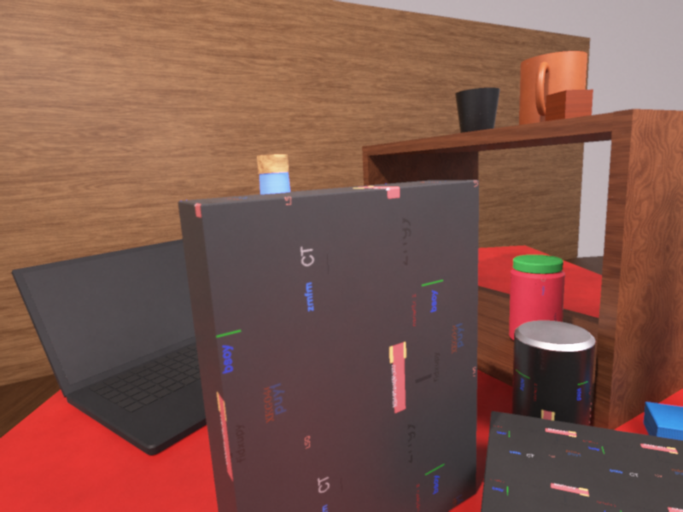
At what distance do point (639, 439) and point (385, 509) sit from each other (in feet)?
0.77

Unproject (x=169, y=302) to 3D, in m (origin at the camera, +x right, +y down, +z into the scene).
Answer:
(-0.292, 0.079, 0.722)

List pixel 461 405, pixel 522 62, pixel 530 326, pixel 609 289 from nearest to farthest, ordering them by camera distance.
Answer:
pixel 461 405 → pixel 609 289 → pixel 530 326 → pixel 522 62

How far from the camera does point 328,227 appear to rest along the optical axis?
9.98 inches

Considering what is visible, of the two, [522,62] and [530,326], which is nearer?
[530,326]

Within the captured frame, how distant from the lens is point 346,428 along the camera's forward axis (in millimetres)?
283

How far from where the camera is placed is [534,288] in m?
0.59

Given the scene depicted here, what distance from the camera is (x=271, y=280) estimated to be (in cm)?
23.9

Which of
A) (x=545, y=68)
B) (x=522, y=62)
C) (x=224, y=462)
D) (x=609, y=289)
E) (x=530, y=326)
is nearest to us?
(x=224, y=462)

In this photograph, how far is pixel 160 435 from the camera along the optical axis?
1.513 feet

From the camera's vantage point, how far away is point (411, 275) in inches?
11.58

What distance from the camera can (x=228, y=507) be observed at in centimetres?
26.8

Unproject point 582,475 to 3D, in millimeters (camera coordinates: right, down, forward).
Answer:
(187, 171, 330)

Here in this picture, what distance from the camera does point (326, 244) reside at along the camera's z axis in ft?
0.83

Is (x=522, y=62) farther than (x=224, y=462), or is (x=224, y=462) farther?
(x=522, y=62)

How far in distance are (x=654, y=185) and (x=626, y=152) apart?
5.9 centimetres

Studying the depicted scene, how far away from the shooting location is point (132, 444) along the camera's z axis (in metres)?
0.46

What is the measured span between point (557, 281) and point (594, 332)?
143 mm

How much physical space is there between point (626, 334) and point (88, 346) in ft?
2.21

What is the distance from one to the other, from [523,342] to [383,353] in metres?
0.20

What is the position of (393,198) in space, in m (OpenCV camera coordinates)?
(0.034, -0.037, 0.276)

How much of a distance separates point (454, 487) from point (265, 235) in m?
0.27
